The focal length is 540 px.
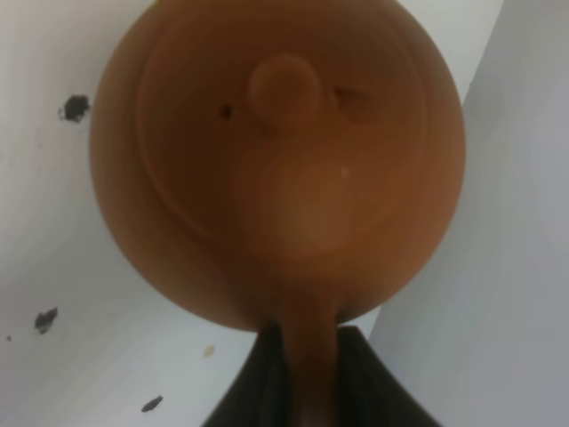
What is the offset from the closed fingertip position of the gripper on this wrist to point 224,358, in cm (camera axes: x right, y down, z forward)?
(-3.8, 5.3, 19.3)

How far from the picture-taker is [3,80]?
16.3 centimetres

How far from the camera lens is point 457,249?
0.409 metres

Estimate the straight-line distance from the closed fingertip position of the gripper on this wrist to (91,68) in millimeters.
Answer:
118

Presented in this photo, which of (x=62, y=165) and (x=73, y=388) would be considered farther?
(x=73, y=388)

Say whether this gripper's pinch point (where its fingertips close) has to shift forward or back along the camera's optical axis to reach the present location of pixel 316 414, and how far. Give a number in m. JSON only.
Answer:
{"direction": "back", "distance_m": 0.023}

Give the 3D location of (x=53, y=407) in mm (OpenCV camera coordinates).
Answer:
(-101, 84, 238)

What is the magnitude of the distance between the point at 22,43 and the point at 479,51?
0.914 ft

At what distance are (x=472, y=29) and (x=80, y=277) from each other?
0.263m

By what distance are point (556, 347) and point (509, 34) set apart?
0.214 m

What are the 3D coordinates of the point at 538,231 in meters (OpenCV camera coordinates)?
(0.172, 0.012, 0.374)

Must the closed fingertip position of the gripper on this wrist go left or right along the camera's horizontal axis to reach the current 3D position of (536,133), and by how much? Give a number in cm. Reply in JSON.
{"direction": "right", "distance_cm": 16.6}

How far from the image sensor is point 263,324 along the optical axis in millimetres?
126

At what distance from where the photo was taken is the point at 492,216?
390 millimetres

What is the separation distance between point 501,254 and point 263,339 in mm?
322

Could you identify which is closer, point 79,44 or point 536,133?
point 79,44

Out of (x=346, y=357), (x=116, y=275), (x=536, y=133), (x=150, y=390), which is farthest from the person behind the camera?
(x=536, y=133)

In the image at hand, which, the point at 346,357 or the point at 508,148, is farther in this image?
the point at 508,148

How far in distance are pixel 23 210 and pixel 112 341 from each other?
8.3 cm

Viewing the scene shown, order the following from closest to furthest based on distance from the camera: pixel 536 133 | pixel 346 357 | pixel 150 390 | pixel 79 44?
pixel 346 357 < pixel 79 44 < pixel 150 390 < pixel 536 133

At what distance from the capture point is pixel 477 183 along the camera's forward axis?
0.394m

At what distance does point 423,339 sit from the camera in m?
0.435

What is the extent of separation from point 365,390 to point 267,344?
2.5cm

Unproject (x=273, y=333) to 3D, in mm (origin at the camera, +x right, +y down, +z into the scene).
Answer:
(-3, 24, 112)

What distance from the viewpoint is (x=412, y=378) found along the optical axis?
0.445m

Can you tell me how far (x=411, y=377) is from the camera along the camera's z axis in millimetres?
446

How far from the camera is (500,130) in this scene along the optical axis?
38.0 centimetres
